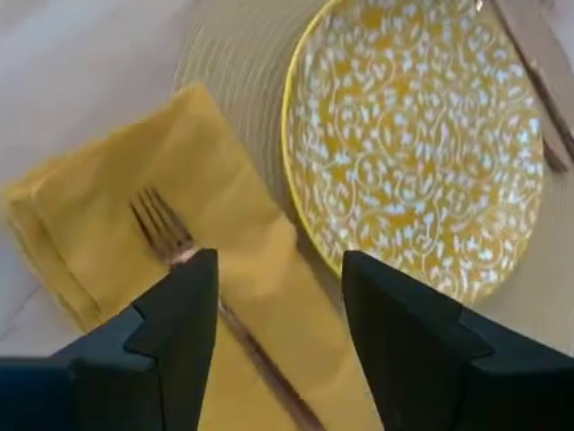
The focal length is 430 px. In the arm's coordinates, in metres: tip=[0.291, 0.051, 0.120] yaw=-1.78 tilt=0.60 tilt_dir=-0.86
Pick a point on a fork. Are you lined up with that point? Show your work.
Fork: pixel (159, 227)
Spot straight below the gripper: (163, 259)
Gap right in the image ≈ -0.005 m
Gap up in the image ≈ 0.016 m
Image right, in the arm's axes = (cos(yaw), sin(yaw)) = (cos(-1.78), sin(-1.78)) = (-0.208, -0.978)
Image up, in the arm's axes = (-sin(yaw), cos(yaw)) = (0.978, -0.208)
Move = gap right × image right + gap up × image up = -0.005 × (-0.208, -0.978) + 0.016 × (0.978, -0.208) = (0.017, 0.002) m
Goal = tip + move = (0.291, 0.051) + (0.017, 0.002) = (0.308, 0.053) m
Length of the move = √(0.017² + 0.002²) = 0.017 m
Lined up (within 0.02 m)? 0.017 < 0.02, so yes
